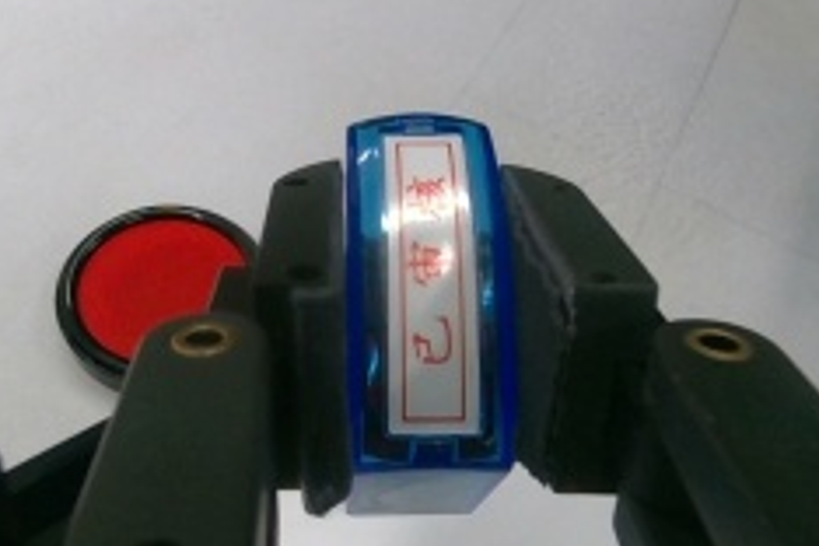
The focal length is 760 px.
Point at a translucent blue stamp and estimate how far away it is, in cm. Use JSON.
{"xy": [432, 323], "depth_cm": 10.1}
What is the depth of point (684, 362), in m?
0.076
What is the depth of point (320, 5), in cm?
35.0
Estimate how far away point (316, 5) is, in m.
0.349
